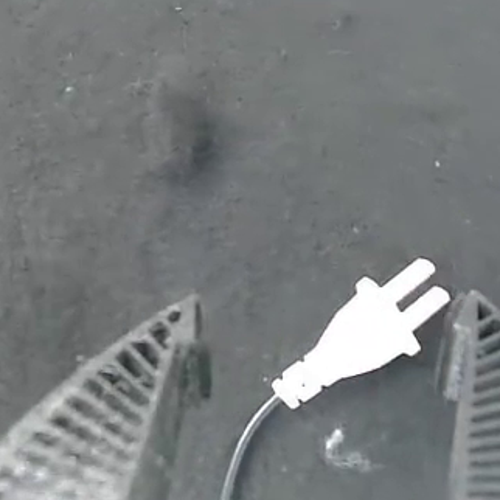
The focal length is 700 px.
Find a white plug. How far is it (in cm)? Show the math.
Position in the image: (368, 331)
Edges: (344, 305), (373, 370)
Size in the image = sqrt((373 - 344)^2 + (370 - 305)^2) = 71 px
Actual size ≈ 2.0 cm
Distance from the camera = focal length * actual size / size in the image = 700 * 2.0 / 71 = 19.7 cm
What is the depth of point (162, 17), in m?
0.244
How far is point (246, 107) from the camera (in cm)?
22.8
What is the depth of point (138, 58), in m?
0.238
